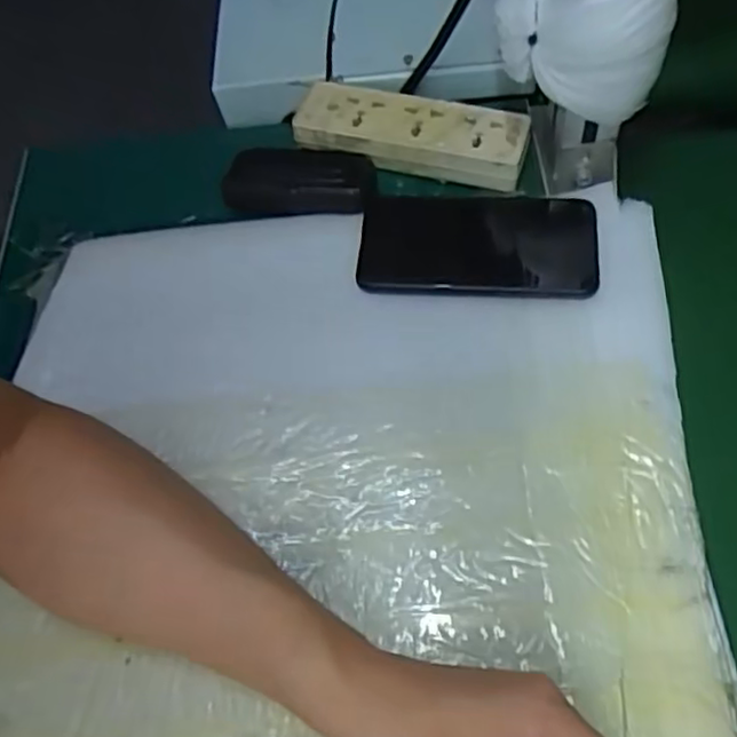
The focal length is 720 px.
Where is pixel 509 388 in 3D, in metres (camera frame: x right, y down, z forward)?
(0.086, 0.012, 0.436)

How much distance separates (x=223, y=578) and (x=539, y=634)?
0.163 meters

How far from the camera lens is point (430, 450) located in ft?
1.400

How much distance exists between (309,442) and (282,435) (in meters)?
0.018

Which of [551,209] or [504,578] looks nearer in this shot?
[504,578]

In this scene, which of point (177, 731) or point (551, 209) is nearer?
point (177, 731)

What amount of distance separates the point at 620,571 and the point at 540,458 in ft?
0.241

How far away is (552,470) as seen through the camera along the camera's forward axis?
1.337 feet

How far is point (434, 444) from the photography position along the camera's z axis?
42.8 cm

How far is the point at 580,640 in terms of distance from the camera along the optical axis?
1.205ft

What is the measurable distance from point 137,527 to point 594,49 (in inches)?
13.65

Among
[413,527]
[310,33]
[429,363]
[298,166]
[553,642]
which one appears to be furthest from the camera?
[310,33]

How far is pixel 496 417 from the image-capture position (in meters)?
0.430

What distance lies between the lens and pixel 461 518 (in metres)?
0.404

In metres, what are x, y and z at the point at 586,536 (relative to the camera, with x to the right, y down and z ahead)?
(0.118, 0.091, 0.388)

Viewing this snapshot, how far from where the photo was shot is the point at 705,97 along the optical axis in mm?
568

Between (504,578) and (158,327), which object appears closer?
(504,578)

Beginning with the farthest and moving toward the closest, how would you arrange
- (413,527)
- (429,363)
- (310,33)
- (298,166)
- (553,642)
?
(310,33) > (298,166) > (429,363) > (413,527) > (553,642)

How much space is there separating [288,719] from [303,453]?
140 mm

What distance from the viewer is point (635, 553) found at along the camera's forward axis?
1.249 feet

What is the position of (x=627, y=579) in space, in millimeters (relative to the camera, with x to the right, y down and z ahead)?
(136, 111, 376)

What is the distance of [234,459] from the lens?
436 millimetres

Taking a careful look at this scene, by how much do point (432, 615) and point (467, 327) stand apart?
0.175 m
